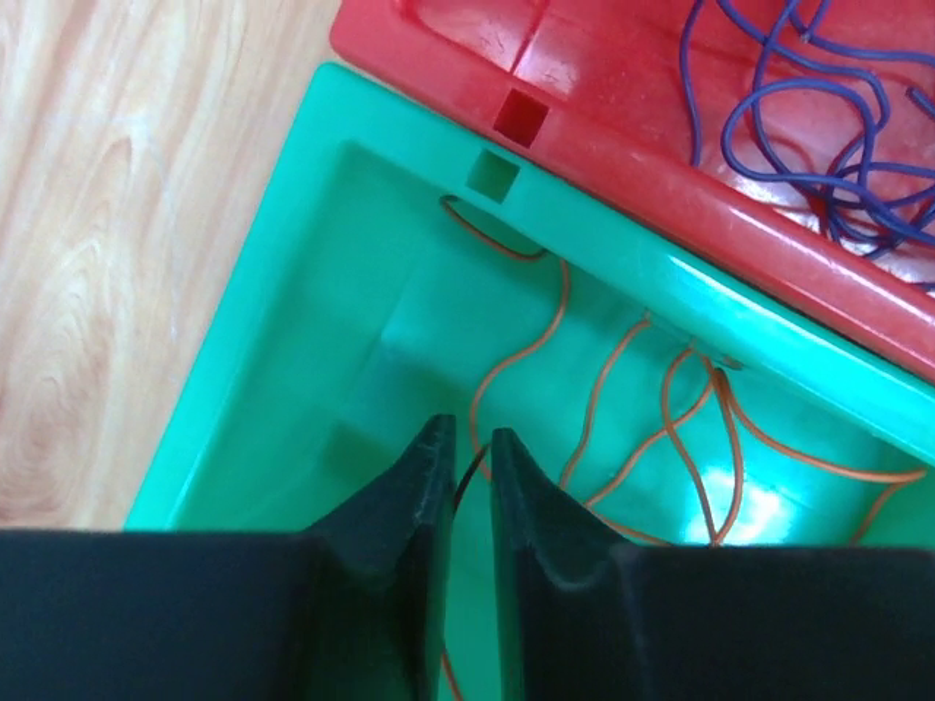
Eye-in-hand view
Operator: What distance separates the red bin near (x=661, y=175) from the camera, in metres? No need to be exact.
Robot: 0.09 meters.
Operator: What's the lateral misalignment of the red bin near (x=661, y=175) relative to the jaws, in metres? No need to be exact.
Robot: 0.03 meters to the right.
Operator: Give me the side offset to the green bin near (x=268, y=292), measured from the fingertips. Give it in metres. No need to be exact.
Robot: 0.04 meters to the left.
